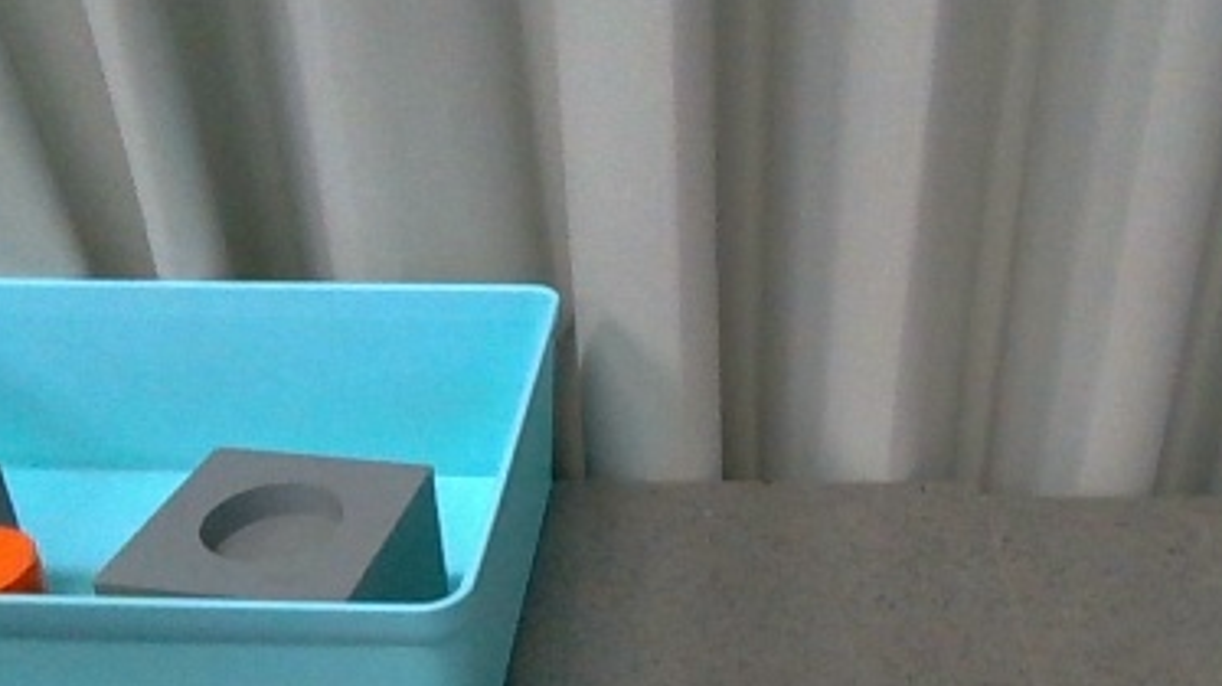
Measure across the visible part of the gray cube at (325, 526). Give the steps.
Real size ≈ 10.3 cm
Endpoints: (147, 520), (438, 531)
Size in pixels = √((438 − 147)² + (531 − 520)²) = 291 px
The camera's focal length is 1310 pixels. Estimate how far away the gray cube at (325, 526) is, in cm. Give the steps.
Distance = focal length × real size / size in pixels = 1310 × 10.3 / 291 = 46.4 cm
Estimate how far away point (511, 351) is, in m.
0.606
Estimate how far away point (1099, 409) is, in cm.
62.4
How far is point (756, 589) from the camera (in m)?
0.567
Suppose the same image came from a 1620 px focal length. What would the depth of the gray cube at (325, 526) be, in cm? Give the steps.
Distance = focal length × real size / size in pixels = 1620 × 10.3 / 291 = 57.3 cm
